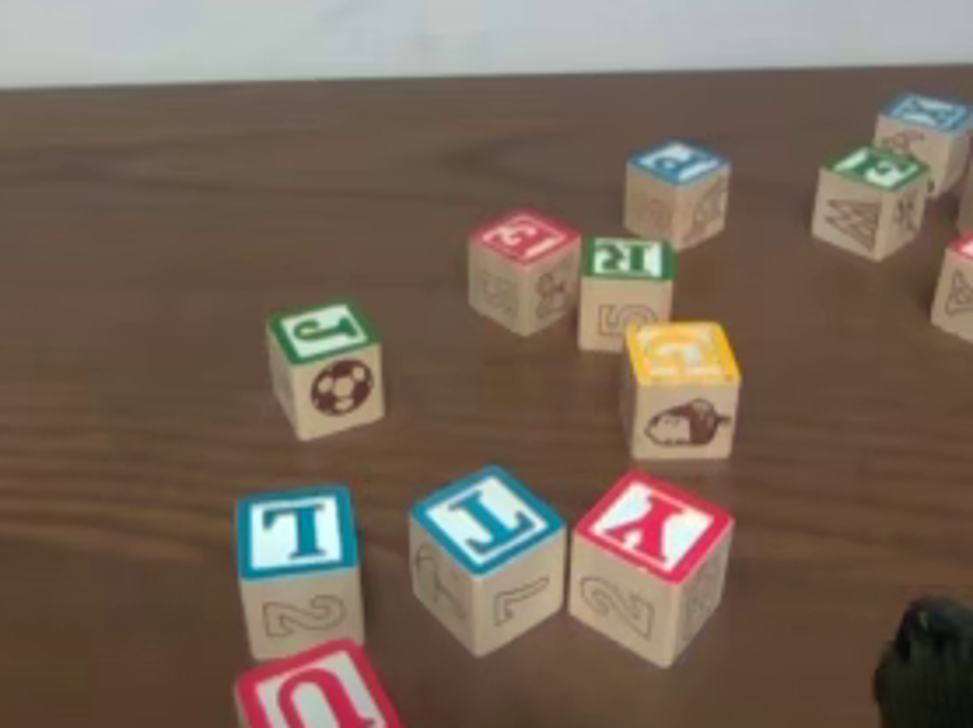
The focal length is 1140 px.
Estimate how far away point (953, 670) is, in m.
0.08
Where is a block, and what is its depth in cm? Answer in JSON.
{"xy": [652, 540], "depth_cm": 28.1}
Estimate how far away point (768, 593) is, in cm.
30.2
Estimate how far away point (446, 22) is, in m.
0.61
